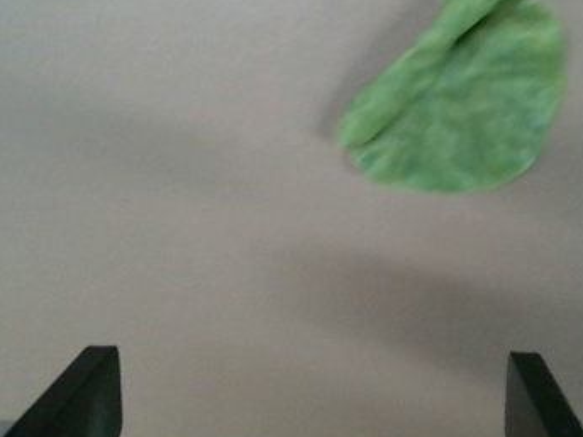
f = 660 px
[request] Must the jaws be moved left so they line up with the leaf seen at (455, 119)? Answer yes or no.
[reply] No
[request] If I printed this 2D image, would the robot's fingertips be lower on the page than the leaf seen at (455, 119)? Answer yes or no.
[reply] Yes
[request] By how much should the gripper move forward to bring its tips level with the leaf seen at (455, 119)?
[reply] 14.1 cm
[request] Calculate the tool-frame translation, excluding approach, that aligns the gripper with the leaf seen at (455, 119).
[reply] Right: 5.5 cm, up: 5.8 cm
